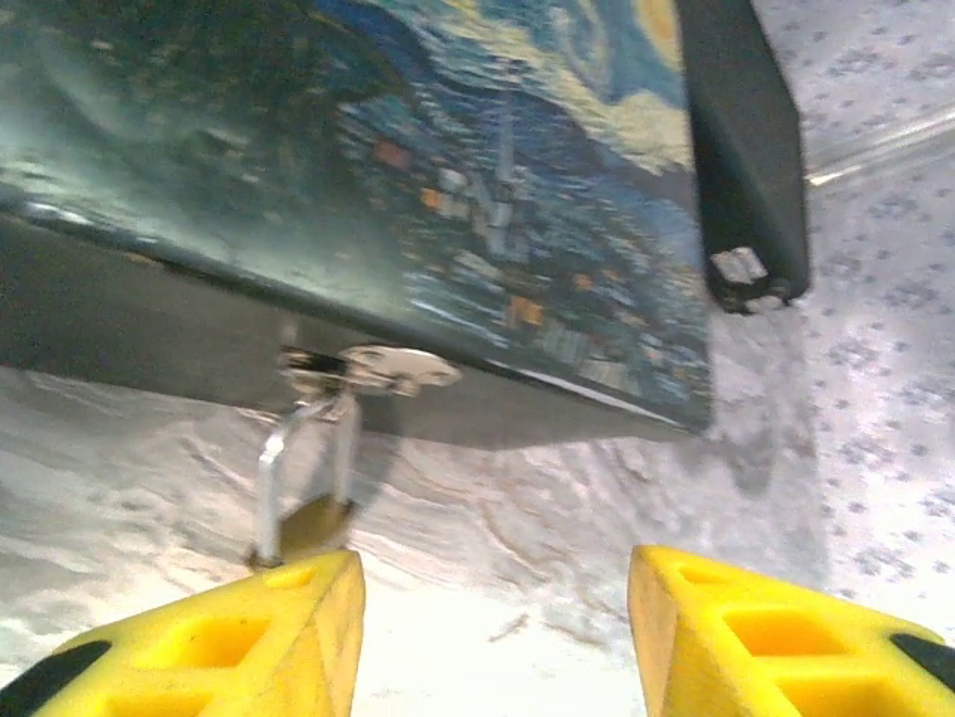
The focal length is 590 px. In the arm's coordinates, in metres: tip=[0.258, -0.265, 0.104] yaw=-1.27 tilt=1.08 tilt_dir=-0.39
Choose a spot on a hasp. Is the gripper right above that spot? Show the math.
Hasp: pixel (372, 362)
Spot straight below the gripper: (225, 563)
Gap right in the image ≈ -0.017 m, after correcting for the viewing angle (in raw pixels, the point is right of the landing spot)
Gap up in the image ≈ 0.036 m
Image right, in the arm's axes = (cos(yaw), sin(yaw)) = (cos(-1.27), sin(-1.27)) = (0.296, -0.955)
Image up, in the arm's axes = (-sin(yaw), cos(yaw)) = (0.955, 0.296)
Move = gap right × image right + gap up × image up = -0.017 × (0.296, -0.955) + 0.036 × (0.955, 0.296) = (0.029, 0.027) m
Target = tip + move = (0.258, -0.265) + (0.029, 0.027) = (0.287, -0.238) m
Distance to move = √(0.029² + 0.027²) = 0.040 m
Lined up (within 0.02 m)? 0.040 ≥ 0.02, so no
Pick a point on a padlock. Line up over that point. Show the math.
Padlock: pixel (311, 516)
Spot straight below the gripper: (225, 563)
Gap right in the image ≈ 0.009 m
Gap up in the image ≈ 0.012 m
Image right, in the arm's axes = (cos(yaw), sin(yaw)) = (cos(-1.27), sin(-1.27)) = (0.296, -0.955)
Image up, in the arm's axes = (-sin(yaw), cos(yaw)) = (0.955, 0.296)
Move = gap right × image right + gap up × image up = 0.009 × (0.296, -0.955) + 0.012 × (0.955, 0.296) = (0.014, -0.005) m
Target = tip + move = (0.258, -0.265) + (0.014, -0.005) = (0.272, -0.270) m
Distance to move = √(0.014² + (-0.005)²) = 0.015 m
Lined up before moving (within 0.02 m)? 0.015 < 0.02, so yes
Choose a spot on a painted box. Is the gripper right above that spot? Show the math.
Painted box: pixel (448, 179)
Spot straight below the gripper: (225, 563)
Gap right in the image ≈ -0.010 m, after correcting for the viewing angle (in raw pixels, the point is right of the landing spot)
Gap up in the image ≈ 0.070 m
Image right, in the arm's axes = (cos(yaw), sin(yaw)) = (cos(-1.27), sin(-1.27)) = (0.296, -0.955)
Image up, in the arm's axes = (-sin(yaw), cos(yaw)) = (0.955, 0.296)
Move = gap right × image right + gap up × image up = -0.010 × (0.296, -0.955) + 0.070 × (0.955, 0.296) = (0.064, 0.030) m
Target = tip + move = (0.258, -0.265) + (0.064, 0.030) = (0.322, -0.235) m
Distance to move = √(0.064² + 0.030²) = 0.071 m
Lined up (within 0.02 m)? 0.071 ≥ 0.02, so no
